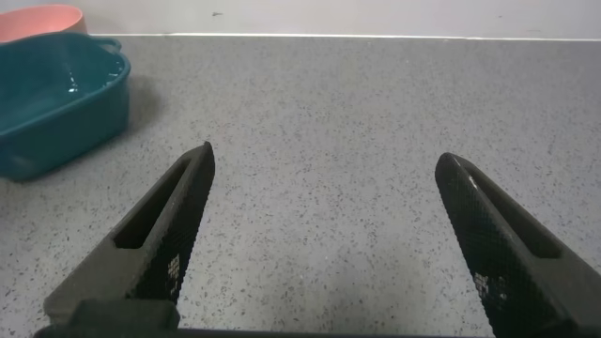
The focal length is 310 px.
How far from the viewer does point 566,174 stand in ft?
1.14

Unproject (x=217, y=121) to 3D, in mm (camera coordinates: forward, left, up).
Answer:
(415, 110, 69)

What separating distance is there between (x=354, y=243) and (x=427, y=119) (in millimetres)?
231

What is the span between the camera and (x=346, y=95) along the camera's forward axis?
461 mm

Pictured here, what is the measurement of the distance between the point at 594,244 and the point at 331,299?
25.6 centimetres

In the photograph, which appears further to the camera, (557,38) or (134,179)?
(557,38)

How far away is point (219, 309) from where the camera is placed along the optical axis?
0.24m

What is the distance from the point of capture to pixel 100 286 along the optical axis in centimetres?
6.7

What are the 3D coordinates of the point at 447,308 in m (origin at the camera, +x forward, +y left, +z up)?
(0.242, -0.120, -0.109)

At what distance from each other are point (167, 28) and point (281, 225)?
20.31 inches

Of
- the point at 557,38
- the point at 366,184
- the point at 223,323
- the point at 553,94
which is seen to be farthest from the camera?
the point at 557,38

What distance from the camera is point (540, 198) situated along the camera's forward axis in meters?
0.32

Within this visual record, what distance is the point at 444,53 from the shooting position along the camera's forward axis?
560 mm

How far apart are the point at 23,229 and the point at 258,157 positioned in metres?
0.24

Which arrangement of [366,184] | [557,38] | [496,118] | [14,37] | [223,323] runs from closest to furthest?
1. [223,323]
2. [366,184]
3. [496,118]
4. [14,37]
5. [557,38]

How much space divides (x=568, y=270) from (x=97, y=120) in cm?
40.6

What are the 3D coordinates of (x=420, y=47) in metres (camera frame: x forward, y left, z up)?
(0.578, -0.233, 0.238)

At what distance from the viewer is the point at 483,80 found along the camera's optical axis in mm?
495

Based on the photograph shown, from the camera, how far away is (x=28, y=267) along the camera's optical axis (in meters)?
0.27

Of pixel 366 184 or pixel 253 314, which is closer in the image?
pixel 253 314

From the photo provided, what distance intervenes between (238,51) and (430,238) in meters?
0.46

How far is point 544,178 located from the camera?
34.2 cm

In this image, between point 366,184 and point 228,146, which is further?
point 228,146
